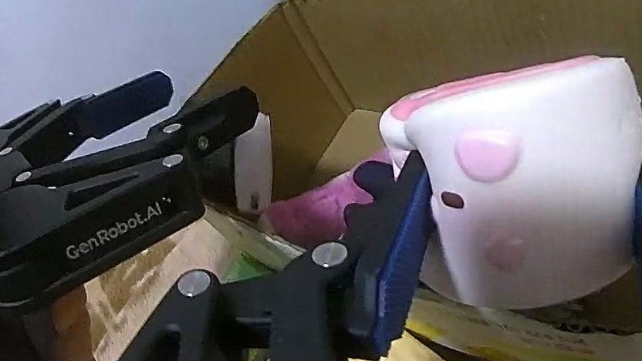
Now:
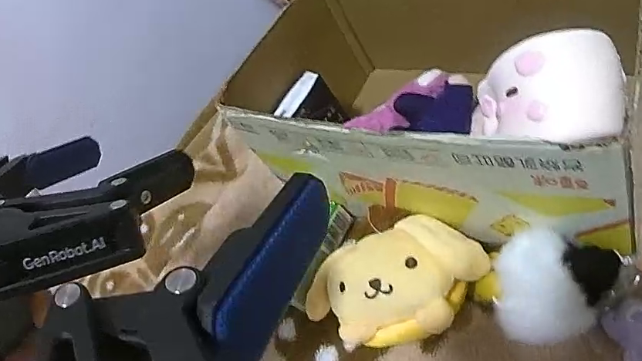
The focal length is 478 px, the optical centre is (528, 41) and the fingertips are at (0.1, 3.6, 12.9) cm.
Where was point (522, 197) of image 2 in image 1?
[506, 345]
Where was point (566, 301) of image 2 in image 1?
out of view
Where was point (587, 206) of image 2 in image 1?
out of view
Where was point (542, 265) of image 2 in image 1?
out of view
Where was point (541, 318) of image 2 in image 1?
out of view
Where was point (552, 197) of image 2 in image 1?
[546, 351]
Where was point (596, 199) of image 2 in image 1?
[603, 360]
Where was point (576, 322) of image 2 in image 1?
out of view
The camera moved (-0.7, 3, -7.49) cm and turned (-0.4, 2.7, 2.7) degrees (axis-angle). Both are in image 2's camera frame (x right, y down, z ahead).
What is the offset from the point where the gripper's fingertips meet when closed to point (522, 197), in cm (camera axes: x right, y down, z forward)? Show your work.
Same point in image 1: (506, 345)
Lens distortion: too large to triangulate
Estimated depth ≈ 21.6 cm
Right of the camera ≈ -0.3 cm
Down from the camera ≈ 7.4 cm
Offset = (right, down, depth) - fingertips = (-0.3, 7.4, 21.6) - (0.1, 3.6, 12.9) = (-0.4, 3.8, 8.7) cm
Is that point where the fingertips would close? no
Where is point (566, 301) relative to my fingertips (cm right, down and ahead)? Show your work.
Same point in image 1: out of view, so can't triangulate
Estimated depth ≈ 19.6 cm
Right of the camera ≈ 1.8 cm
Down from the camera ≈ 12.0 cm
Offset = (right, down, depth) - fingertips = (1.8, 12.0, 19.6) - (0.1, 3.6, 12.9) = (1.7, 8.4, 6.7) cm
Is that point where the fingertips would close? no
